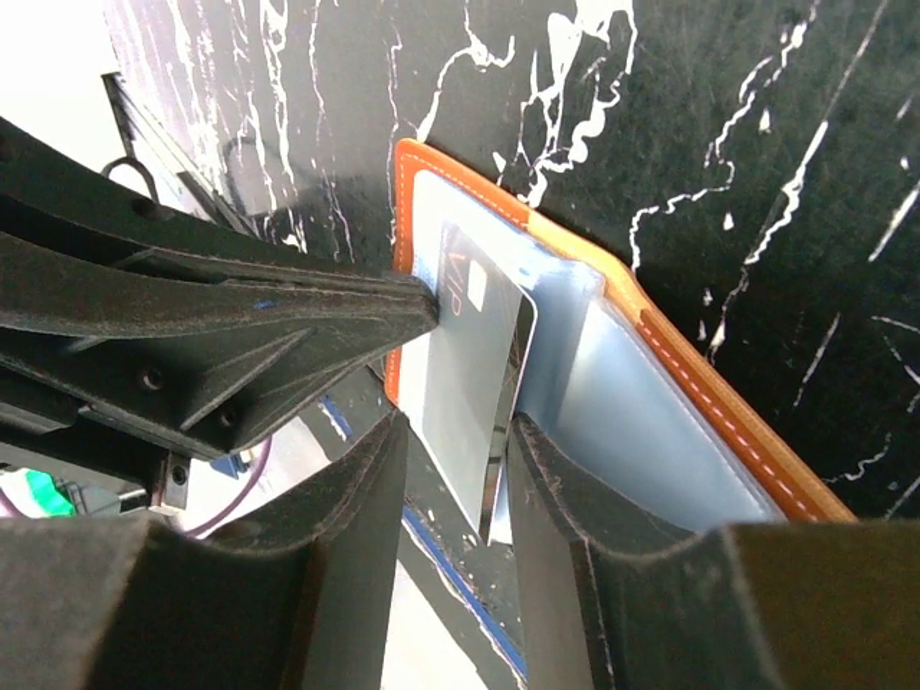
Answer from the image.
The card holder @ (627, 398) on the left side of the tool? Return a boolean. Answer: False
